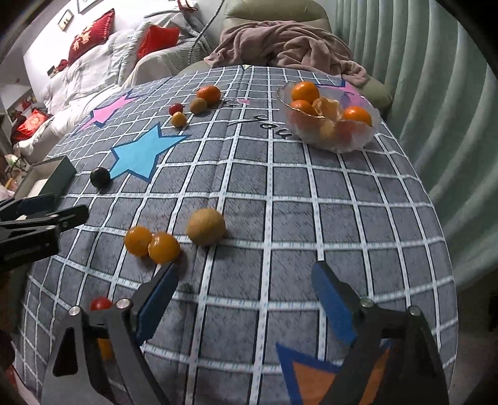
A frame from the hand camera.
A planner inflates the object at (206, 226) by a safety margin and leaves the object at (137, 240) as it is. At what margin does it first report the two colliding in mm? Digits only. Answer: 29
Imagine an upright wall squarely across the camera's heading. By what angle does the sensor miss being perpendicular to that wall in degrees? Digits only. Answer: 37
